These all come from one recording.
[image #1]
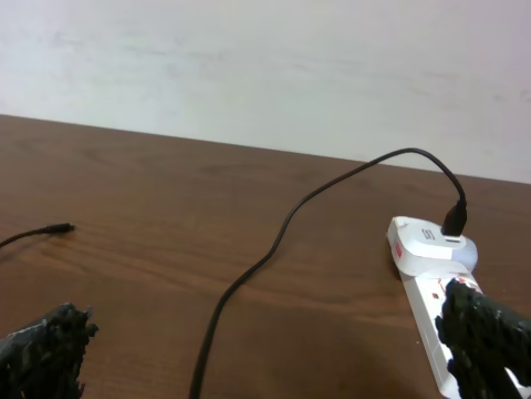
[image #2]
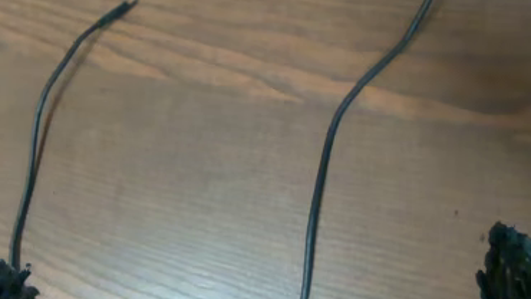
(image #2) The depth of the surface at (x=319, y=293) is 31 cm.
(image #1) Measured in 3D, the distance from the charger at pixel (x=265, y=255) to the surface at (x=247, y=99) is 30 cm.
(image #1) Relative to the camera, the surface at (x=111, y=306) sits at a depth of 30 cm.
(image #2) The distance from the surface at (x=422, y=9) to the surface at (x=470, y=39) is 4 cm.
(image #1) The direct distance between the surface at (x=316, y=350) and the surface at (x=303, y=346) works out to 1 cm.
